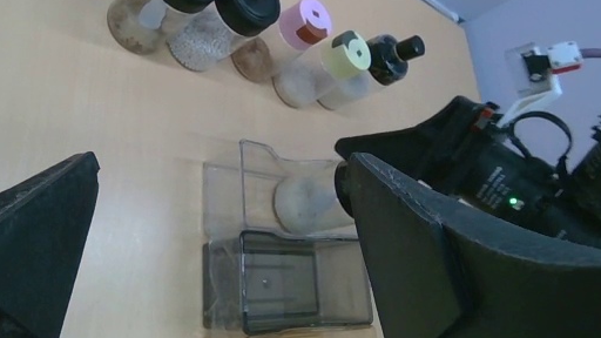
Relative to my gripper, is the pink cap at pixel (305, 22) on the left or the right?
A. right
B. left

A

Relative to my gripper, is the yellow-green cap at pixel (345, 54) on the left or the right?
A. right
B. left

A

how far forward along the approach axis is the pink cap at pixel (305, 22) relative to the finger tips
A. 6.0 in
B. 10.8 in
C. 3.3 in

B

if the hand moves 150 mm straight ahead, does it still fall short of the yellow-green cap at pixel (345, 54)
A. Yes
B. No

A

